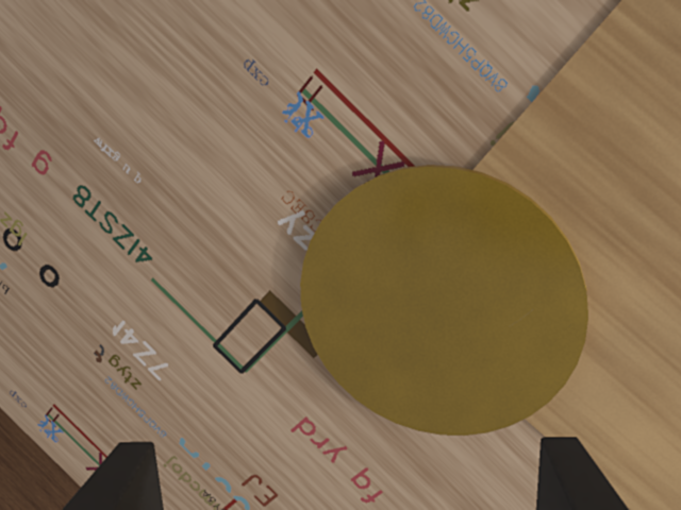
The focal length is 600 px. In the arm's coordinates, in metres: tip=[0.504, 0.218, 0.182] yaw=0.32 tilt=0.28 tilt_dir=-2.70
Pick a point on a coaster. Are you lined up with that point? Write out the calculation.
Coaster: pixel (445, 300)
Going straight down, the gripper lands at: (437, 303)
Offset right in the image ≈ 0.003 m
Offset up in the image ≈ 0.001 m
Image right, in the arm's axes = (cos(yaw), sin(yaw)) = (cos(0.32), sin(0.32)) = (0.949, 0.315)
Image up, in the arm's axes = (-sin(yaw), cos(yaw)) = (-0.315, 0.949)
Move = offset right × image right + offset up × image up = 0.003 × (0.949, 0.315) + 0.001 × (-0.315, 0.949) = (0.003, 0.002) m
Goal = tip + move = (0.504, 0.218) + (0.003, 0.002) = (0.507, 0.220) m
Length of the move = √(0.003² + 0.002²) = 0.004 m
Lined up (within 0.02 m)? 0.004 < 0.02, so yes
